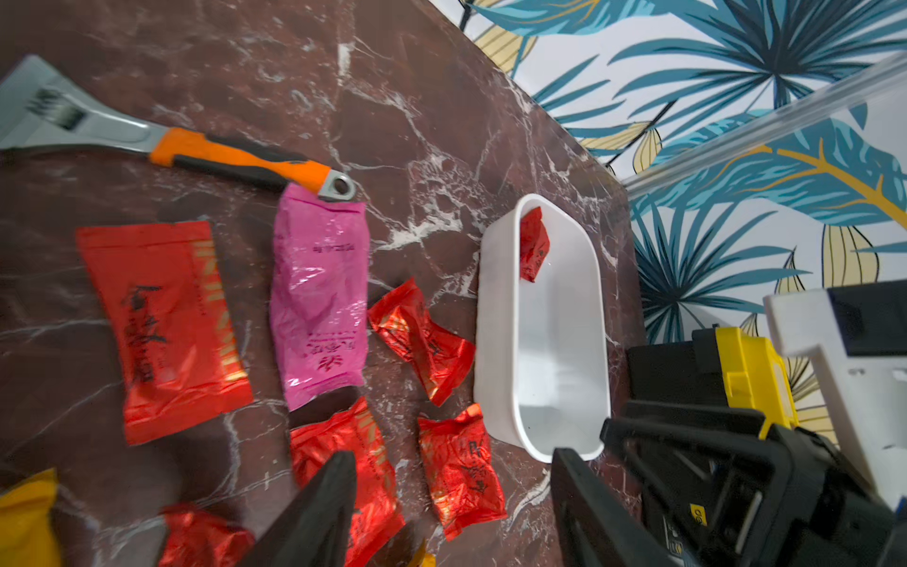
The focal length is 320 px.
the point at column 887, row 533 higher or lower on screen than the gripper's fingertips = lower
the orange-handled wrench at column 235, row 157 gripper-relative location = left: 5.6 inches, up: 2.5 inches, forward: 6.2 inches
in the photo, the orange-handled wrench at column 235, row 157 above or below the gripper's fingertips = above
